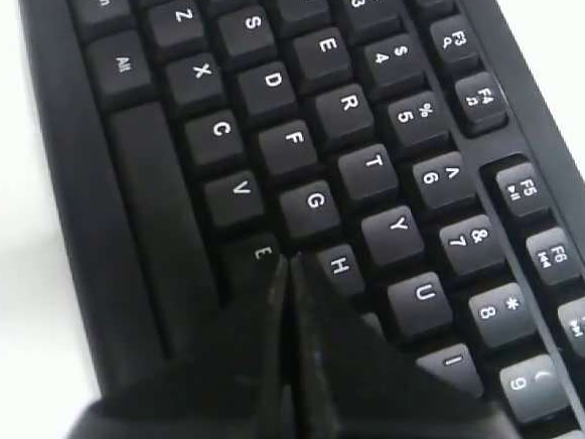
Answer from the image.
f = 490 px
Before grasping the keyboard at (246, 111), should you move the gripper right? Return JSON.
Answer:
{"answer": false}
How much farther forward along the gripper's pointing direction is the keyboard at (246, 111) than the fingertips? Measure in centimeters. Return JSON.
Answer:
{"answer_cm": 4.0}
